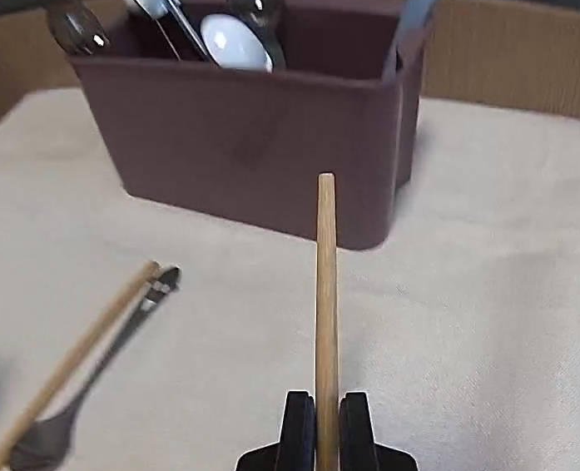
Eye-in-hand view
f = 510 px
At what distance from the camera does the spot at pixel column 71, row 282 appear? 28 cm
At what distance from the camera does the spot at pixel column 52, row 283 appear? 28 cm
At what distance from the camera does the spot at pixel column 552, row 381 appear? 20 cm
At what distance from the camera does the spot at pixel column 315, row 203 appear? 26 cm
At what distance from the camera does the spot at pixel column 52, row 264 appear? 29 cm
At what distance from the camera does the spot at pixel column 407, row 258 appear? 26 cm
